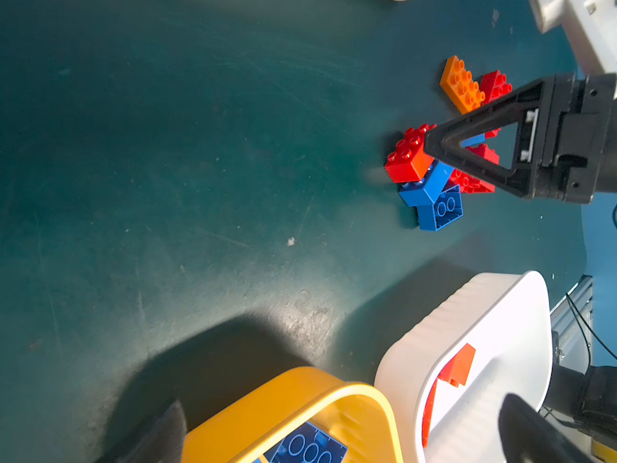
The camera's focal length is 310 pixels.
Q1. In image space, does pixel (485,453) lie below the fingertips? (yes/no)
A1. yes

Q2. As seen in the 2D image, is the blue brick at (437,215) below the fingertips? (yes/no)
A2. no

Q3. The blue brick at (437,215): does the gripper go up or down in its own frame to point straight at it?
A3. down

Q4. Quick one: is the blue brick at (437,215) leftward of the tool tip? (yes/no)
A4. no

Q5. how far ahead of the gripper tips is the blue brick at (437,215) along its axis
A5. 0.211 meters

